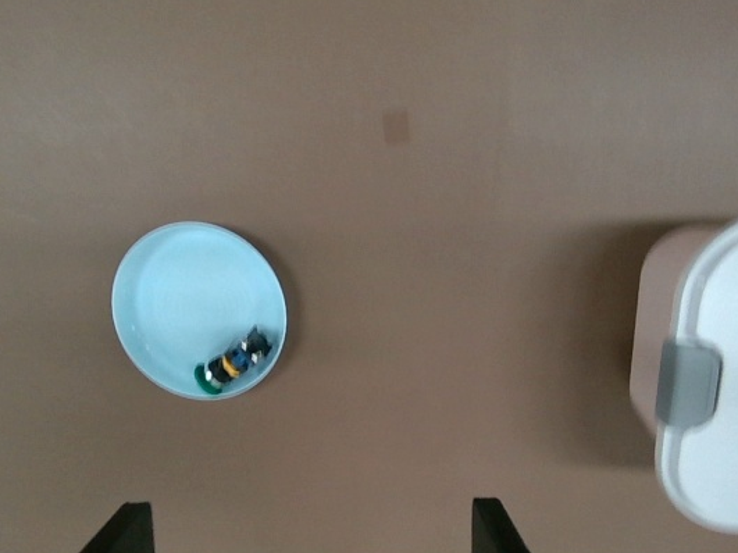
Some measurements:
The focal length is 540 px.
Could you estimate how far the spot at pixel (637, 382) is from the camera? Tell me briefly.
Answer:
The spot at pixel (637, 382) sits about 0.496 metres away.
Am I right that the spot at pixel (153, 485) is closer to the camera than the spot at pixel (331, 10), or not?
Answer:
no
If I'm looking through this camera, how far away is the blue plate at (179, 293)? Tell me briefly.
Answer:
Roughly 0.557 metres from the viewpoint.
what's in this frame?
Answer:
A brown surface seen from above, with a light blue plate holding a small dark figurine, a lidded container at the right edge, and two dark gripper fingers at the bottom.
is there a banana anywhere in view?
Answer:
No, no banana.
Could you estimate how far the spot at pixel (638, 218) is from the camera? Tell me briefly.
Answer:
About 0.508 metres.
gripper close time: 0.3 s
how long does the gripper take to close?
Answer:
0.3 s
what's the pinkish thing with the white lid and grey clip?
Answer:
A lidded container
